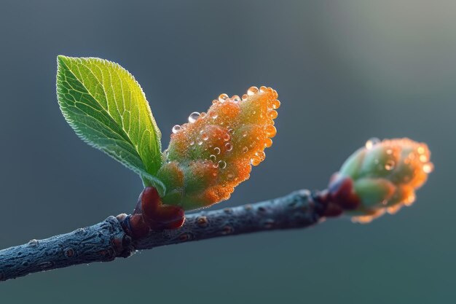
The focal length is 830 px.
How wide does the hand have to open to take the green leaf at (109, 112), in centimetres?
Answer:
Around 0.8 centimetres across.
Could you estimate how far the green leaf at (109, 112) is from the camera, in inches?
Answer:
Somewhere near 3.2 inches.
